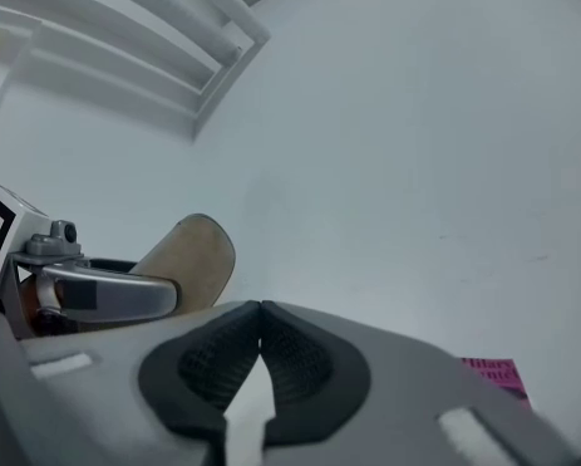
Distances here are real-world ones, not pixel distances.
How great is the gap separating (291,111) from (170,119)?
68.3cm

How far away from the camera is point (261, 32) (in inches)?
23.61

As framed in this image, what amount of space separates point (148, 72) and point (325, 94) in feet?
3.075

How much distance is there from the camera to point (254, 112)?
2.233ft

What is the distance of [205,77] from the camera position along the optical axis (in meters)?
0.856

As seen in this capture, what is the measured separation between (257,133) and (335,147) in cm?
32.7

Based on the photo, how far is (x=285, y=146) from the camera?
1.998 feet

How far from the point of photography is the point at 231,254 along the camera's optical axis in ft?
0.633

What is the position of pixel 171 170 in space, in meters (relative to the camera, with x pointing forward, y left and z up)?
(0.798, 0.594, 0.307)

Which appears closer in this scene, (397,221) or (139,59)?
(397,221)

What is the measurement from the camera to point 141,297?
0.336 ft

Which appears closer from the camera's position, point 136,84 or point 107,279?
point 107,279

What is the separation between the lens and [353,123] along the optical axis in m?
0.500

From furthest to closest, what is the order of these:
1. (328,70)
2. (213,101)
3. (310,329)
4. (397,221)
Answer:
(213,101), (328,70), (397,221), (310,329)

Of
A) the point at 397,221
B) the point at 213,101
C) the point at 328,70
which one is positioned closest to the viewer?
the point at 397,221

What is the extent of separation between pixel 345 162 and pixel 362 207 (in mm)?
137

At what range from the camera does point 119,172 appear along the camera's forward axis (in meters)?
0.584

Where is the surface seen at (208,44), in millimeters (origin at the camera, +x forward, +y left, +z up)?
(612, 375, 931)

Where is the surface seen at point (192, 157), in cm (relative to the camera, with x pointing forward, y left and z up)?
(89.1, 52.9, 40.6)

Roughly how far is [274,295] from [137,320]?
21.17 inches

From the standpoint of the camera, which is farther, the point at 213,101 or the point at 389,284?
the point at 213,101

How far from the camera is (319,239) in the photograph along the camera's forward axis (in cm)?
55.1

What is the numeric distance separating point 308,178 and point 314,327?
529mm
